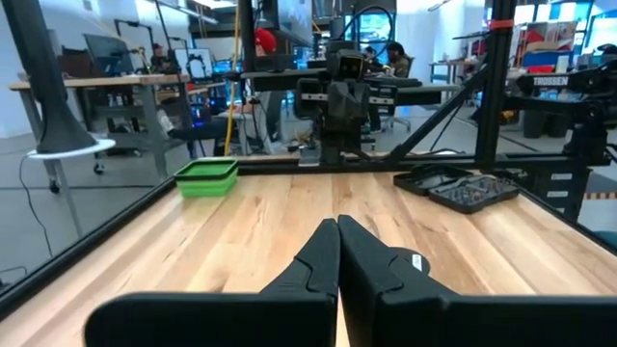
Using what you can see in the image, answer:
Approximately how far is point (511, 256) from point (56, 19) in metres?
4.36

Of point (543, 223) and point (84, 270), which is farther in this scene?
point (543, 223)

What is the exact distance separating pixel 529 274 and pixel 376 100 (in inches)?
14.52

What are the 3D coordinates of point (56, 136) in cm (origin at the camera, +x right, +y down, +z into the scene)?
(-134.9, -21.3, 163.4)

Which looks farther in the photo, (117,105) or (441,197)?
(117,105)

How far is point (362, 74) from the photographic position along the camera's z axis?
586 millimetres

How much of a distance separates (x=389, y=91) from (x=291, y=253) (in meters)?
0.35

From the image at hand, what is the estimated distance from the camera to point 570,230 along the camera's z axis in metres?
0.47

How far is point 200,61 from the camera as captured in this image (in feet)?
13.84

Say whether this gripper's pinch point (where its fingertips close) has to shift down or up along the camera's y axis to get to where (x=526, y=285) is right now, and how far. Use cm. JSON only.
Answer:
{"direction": "down", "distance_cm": 11.2}

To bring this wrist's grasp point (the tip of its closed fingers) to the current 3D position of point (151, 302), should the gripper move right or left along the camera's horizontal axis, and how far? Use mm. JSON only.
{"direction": "left", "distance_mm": 28}

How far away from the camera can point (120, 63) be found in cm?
300.9

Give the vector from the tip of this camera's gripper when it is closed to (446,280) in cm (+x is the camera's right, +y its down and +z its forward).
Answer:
(15.9, 11.0, 27.9)

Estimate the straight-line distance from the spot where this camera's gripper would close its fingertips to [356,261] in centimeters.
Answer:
3.4

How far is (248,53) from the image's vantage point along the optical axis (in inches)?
43.73

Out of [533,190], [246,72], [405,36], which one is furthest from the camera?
[405,36]

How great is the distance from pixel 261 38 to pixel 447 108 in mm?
756

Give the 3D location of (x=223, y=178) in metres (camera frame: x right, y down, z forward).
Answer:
(-0.188, 0.005, 0.668)

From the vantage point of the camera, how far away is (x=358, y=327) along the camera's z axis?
3.00 inches

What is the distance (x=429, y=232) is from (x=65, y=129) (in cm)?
194.2

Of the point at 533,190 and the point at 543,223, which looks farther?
the point at 533,190

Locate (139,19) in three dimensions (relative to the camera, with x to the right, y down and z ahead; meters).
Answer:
(-2.206, -2.013, 3.966)

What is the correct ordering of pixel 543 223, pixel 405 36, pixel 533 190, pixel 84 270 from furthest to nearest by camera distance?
pixel 405 36 > pixel 533 190 > pixel 543 223 > pixel 84 270

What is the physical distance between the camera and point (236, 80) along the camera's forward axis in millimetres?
1171

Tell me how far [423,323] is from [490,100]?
79.9 cm

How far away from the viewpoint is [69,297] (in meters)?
0.39

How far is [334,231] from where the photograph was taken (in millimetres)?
89
